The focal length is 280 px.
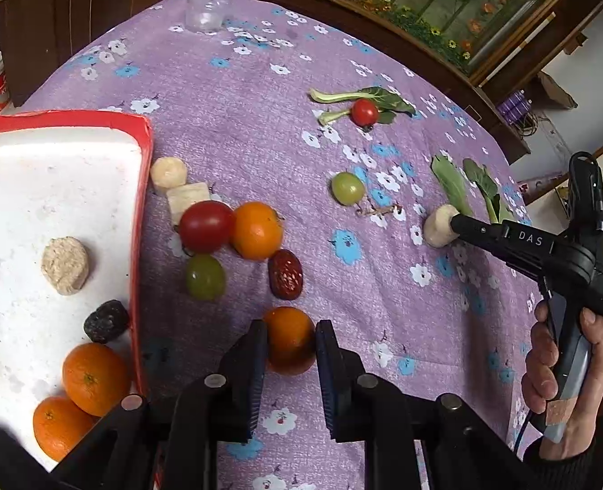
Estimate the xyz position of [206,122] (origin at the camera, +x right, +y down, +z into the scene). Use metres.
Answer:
(-0.081, -0.106, 0.212)

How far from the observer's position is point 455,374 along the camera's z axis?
0.212 metres

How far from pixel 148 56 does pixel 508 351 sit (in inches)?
21.40

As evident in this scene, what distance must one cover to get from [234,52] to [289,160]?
7.50 inches

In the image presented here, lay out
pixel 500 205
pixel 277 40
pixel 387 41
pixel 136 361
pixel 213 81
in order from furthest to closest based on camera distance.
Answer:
1. pixel 387 41
2. pixel 500 205
3. pixel 277 40
4. pixel 213 81
5. pixel 136 361

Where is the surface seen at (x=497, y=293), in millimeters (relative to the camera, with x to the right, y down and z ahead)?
(261, 61, 296)

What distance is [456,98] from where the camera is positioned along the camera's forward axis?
1.182 meters

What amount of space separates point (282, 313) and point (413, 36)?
1413 mm

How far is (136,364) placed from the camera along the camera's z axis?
10.2 cm

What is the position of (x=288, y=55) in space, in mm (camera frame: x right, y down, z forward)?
(-16, -267, 322)

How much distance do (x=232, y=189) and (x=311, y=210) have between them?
0.207 ft

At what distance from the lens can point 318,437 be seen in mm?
145

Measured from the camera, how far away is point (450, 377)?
0.208 metres

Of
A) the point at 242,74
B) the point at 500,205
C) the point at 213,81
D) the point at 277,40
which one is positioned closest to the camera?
the point at 213,81

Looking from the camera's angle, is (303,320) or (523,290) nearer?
(303,320)

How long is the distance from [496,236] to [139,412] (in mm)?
242

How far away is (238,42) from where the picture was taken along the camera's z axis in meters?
0.291

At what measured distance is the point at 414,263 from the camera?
0.243 meters

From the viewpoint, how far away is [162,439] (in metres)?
0.058

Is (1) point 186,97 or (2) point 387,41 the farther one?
(2) point 387,41

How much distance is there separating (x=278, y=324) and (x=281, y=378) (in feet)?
0.189

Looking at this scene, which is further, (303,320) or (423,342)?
(423,342)

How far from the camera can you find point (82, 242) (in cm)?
12.9
